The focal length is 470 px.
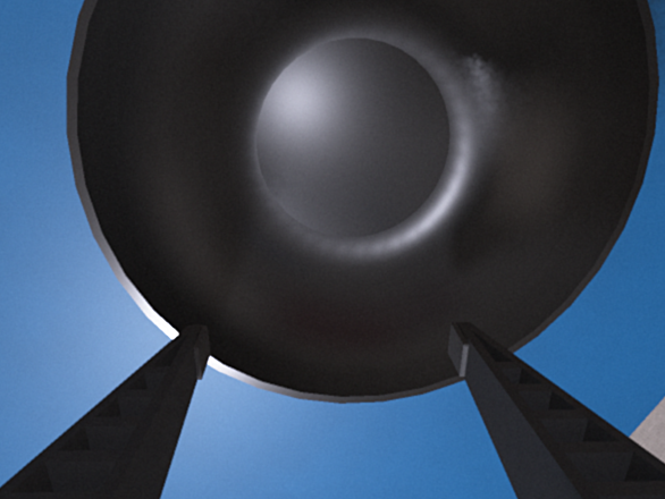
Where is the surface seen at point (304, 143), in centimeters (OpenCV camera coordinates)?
(-1.1, -4.1, 18.2)

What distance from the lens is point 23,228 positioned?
186 mm

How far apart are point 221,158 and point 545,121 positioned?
12.1cm

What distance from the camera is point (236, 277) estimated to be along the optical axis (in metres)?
0.183

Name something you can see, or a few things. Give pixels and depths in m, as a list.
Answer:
- bowl [359,149]: 0.185 m

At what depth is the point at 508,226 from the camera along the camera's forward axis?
187mm

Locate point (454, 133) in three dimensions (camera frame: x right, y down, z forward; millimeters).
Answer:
(48, -46, 187)

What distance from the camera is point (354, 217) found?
0.637 feet

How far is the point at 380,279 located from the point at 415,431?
0.302 feet

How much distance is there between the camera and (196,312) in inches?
6.62

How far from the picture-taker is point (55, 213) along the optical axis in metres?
0.186

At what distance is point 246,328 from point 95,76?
9.8 cm

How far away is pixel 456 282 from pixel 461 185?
4.0 cm

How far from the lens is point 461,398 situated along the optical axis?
0.768ft

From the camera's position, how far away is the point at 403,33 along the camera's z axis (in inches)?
6.80
